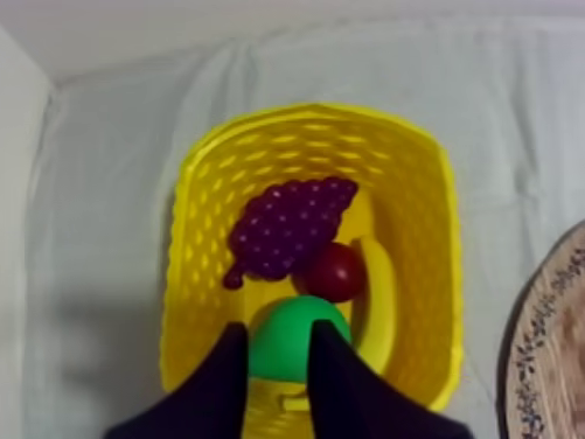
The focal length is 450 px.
What's the depth of the small red fruit in this frame, in centimeters? Number only. -> 34.7
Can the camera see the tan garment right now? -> nope
whether the spot at (498,43) is farther from the viewer than the spot at (575,237) -> yep
Where in the image do you see the grapes, and how far from the camera (in centimeters)? -> (290,228), 36.5 centimeters
Find the banana. Give the pixel, then the depth in centimeters. -> (380,305), 33.4 centimeters
Which object lies further away from the lens, the spot at (244,33) or the spot at (472,388)? -> spot at (244,33)
